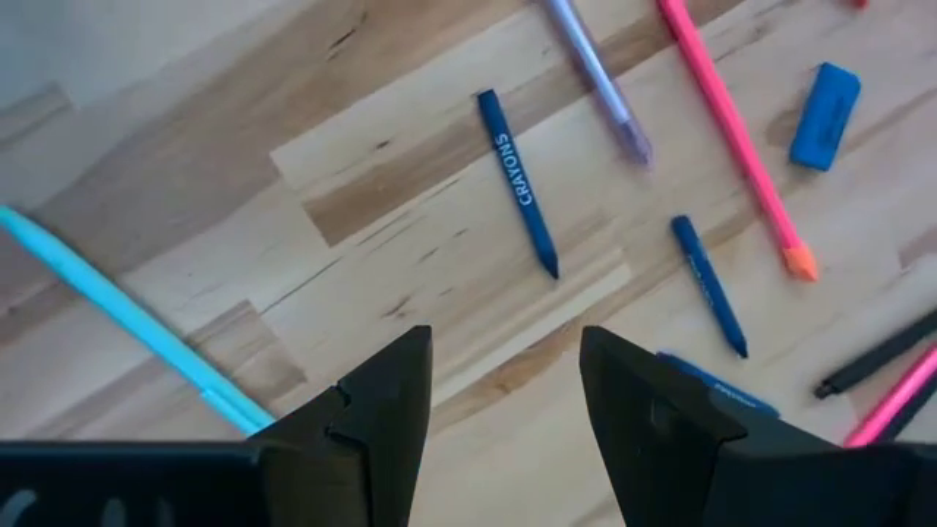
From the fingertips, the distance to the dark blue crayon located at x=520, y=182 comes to 4.5 in.
